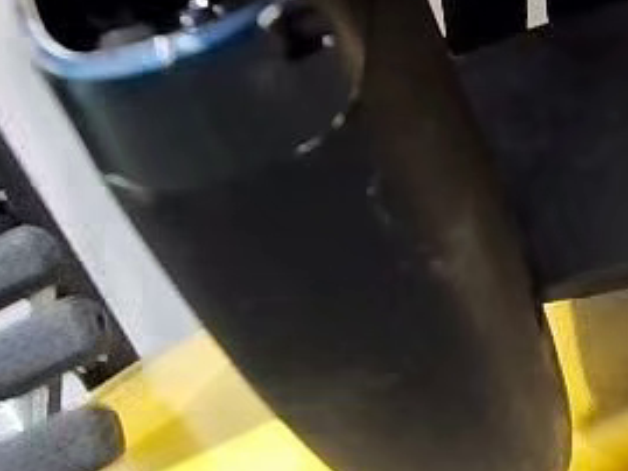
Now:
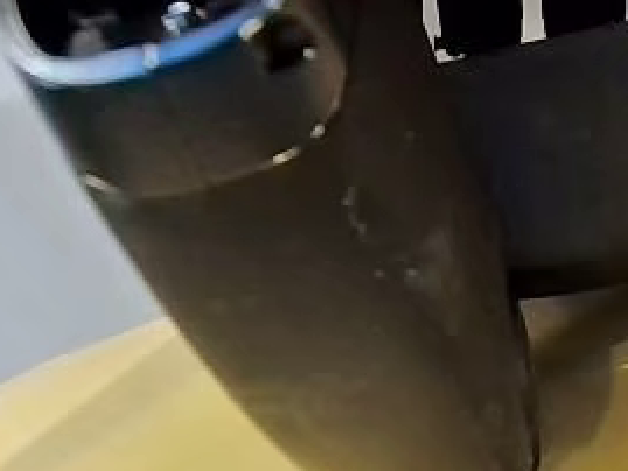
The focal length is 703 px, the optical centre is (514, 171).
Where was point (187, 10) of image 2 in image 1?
on the gripper
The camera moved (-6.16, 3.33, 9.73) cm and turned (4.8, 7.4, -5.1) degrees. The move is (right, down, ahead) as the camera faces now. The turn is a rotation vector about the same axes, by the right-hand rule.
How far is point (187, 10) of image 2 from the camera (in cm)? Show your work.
Same point in image 1: it moves with the camera, so can't triangulate
Estimated depth: about 5.8 cm
